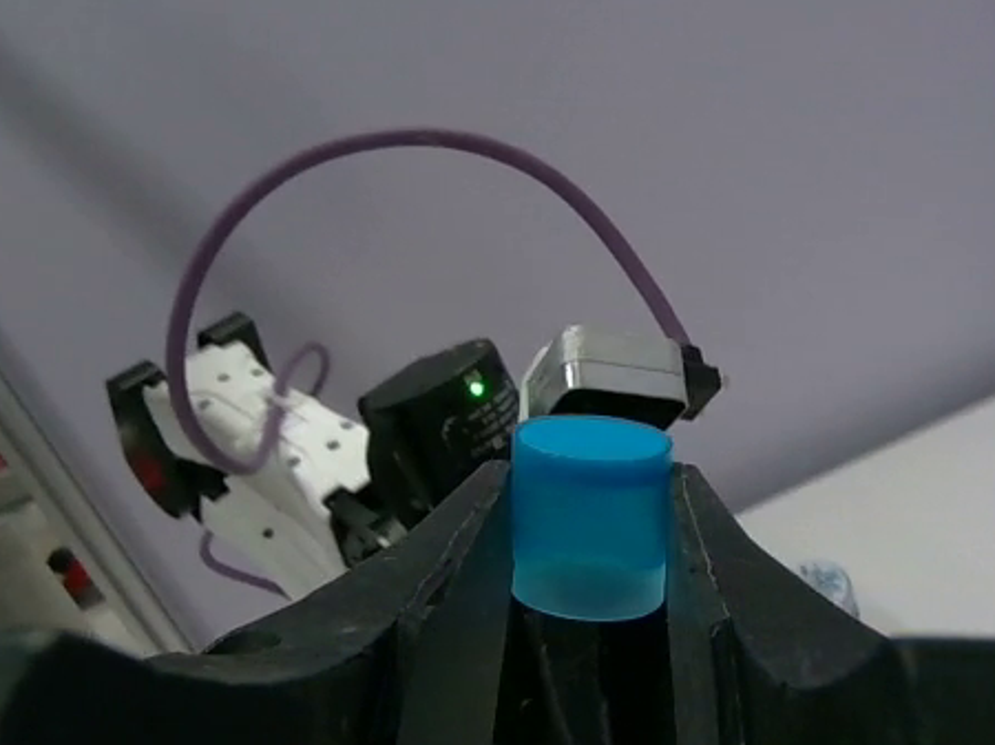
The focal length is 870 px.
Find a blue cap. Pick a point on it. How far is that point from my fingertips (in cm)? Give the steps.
Where the fingertips would meet: at (588, 485), depth: about 14.9 cm
Blue cap: at (591, 478), depth: about 12.9 cm
Forward = object depth - fingertip depth = 12.9 - 14.9 = -2.0 cm
Right of the fingertips: about 0.1 cm
Down from the fingertips: about -0.4 cm
Distance = sqrt(forward^2 + right^2 + down^2) = sqrt((-2.0)^2 + 0.1^2 + (-0.4)^2) = 2.0 cm
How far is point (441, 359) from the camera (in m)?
0.353
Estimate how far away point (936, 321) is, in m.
0.927
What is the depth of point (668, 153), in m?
0.789
